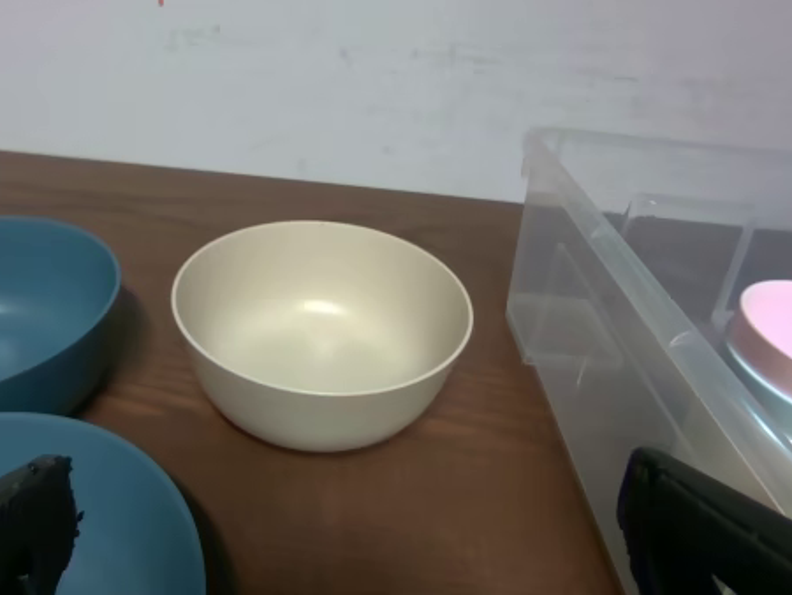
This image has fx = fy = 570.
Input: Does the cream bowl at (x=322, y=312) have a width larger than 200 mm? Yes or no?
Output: no
